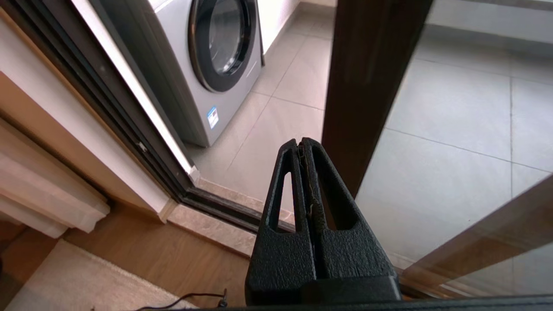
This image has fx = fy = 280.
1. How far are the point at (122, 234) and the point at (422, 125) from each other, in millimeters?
1474mm
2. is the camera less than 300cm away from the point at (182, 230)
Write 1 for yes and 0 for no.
1
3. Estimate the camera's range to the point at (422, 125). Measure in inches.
53.2in
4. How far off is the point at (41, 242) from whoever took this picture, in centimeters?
123.3cm
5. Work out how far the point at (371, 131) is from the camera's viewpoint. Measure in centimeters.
39.4cm
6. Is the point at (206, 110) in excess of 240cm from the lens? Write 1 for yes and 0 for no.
0
